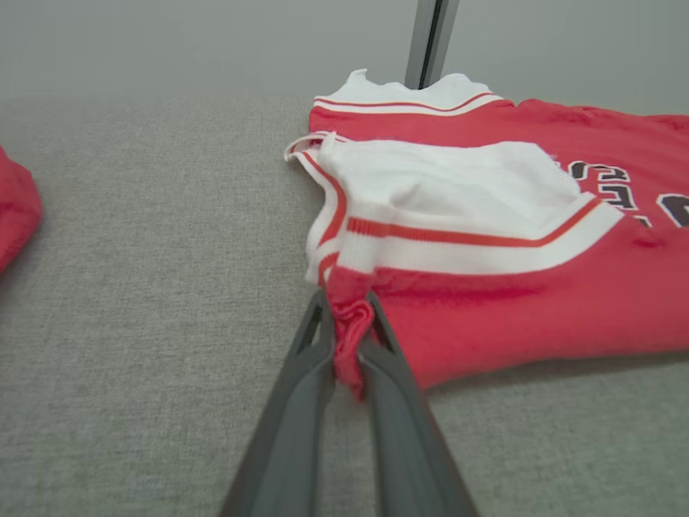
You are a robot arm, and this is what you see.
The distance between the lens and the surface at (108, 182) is 20 cm.
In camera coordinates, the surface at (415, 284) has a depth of 13 cm.
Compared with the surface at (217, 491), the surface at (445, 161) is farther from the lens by 9 cm.
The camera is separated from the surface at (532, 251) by 14 cm.
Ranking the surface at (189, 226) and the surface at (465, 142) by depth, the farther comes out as the surface at (465, 142).
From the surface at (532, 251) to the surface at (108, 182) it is 22 cm.
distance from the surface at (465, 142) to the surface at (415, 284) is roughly 14 cm
